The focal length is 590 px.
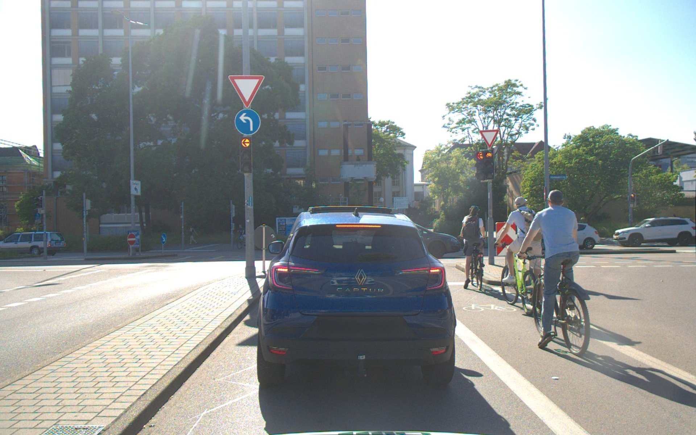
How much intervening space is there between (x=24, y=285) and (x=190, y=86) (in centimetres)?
3771

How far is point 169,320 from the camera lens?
7999 mm

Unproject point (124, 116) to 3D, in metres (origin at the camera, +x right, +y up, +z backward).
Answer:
(-19.17, 7.82, -49.08)

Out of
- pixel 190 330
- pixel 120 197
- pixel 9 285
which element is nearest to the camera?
pixel 190 330

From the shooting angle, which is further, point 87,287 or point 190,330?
point 87,287

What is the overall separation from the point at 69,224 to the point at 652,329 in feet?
224

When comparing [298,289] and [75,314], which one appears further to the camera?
[75,314]

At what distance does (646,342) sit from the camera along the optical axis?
7297 millimetres

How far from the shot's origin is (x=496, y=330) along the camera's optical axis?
796cm

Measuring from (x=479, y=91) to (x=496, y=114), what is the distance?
3115mm

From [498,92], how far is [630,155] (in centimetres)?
2715

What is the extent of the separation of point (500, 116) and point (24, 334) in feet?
204

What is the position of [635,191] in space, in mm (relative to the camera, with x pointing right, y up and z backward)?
(20069, 1531, -41680)

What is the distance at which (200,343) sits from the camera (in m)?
6.54

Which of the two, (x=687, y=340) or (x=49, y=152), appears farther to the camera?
(x=49, y=152)

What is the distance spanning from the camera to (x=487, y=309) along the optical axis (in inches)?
384

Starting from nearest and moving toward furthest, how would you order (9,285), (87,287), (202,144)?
1. (87,287)
2. (9,285)
3. (202,144)

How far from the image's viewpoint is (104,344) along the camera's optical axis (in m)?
6.41

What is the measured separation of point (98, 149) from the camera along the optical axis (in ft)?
163

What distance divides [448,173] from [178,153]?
123 feet

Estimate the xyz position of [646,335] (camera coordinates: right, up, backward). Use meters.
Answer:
(3.83, -1.51, -7.64)

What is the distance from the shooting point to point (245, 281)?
1271 cm

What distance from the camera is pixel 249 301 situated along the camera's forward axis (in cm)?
979
